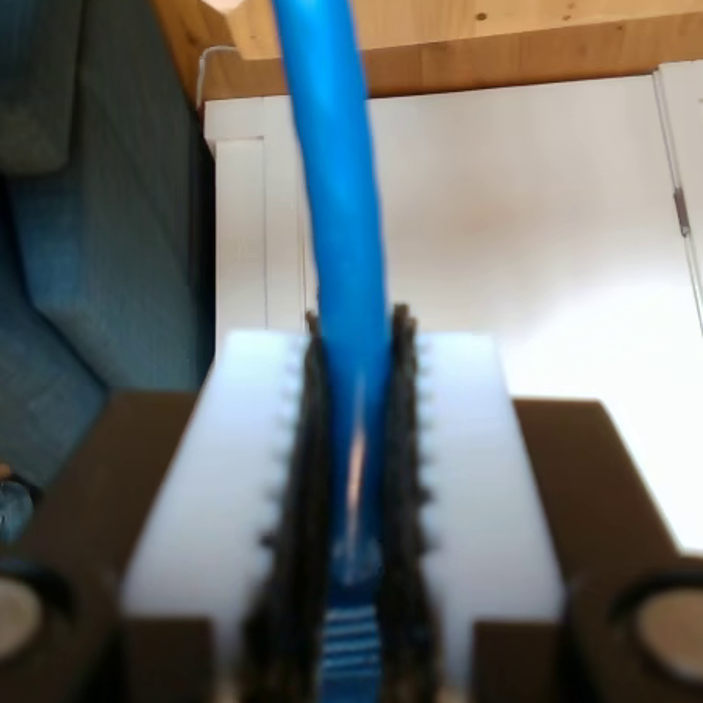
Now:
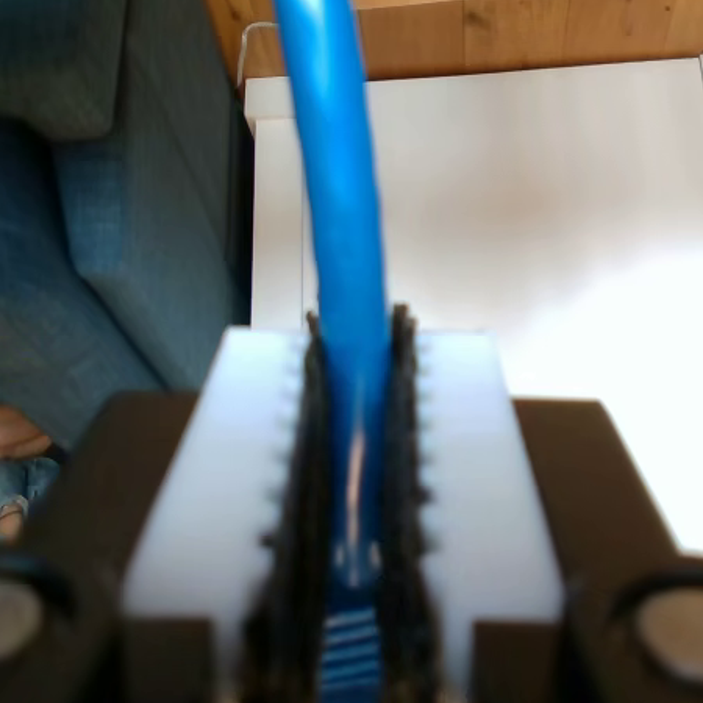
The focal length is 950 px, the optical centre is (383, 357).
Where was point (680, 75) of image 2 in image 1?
[634, 92]
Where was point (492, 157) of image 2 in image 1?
[452, 176]
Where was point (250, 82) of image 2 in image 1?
[210, 104]
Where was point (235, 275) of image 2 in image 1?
[198, 299]
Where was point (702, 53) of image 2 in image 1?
[655, 70]
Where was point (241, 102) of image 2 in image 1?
[201, 125]
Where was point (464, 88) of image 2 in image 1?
[423, 108]
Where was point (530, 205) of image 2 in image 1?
[490, 223]
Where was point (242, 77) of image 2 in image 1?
[202, 100]
